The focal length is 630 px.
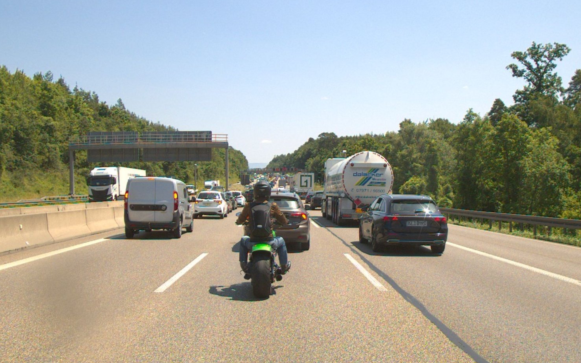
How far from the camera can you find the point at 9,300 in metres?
8.75

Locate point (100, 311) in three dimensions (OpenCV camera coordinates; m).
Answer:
(-2.42, 1.57, 8.06)

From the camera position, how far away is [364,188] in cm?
2883

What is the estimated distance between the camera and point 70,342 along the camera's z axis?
21.1 ft

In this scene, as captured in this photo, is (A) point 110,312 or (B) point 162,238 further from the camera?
(B) point 162,238

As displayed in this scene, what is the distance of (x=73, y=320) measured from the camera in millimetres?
7586

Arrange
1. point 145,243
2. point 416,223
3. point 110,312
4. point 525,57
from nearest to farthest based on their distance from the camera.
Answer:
point 110,312 → point 416,223 → point 145,243 → point 525,57

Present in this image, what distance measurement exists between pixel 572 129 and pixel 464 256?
5231 cm

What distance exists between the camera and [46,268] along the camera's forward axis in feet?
40.7

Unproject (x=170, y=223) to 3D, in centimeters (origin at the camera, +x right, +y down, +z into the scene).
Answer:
(-370, 123, 1963)

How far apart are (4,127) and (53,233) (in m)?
69.5

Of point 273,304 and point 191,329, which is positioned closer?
point 191,329

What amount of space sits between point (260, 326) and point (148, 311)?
1.71m

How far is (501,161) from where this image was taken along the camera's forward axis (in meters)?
58.7

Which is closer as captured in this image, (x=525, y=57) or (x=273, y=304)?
(x=273, y=304)

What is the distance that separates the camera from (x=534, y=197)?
43615mm

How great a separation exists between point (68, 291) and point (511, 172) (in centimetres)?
5612

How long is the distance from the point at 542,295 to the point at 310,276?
13.2ft

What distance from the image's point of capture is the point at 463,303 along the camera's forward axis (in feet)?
28.8

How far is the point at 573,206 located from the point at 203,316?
40.0m

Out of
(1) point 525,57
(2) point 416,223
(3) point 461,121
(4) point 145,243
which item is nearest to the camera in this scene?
(2) point 416,223

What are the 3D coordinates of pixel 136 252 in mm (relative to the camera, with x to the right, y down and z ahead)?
(-3773, 1673, 15579)

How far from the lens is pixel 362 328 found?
282 inches
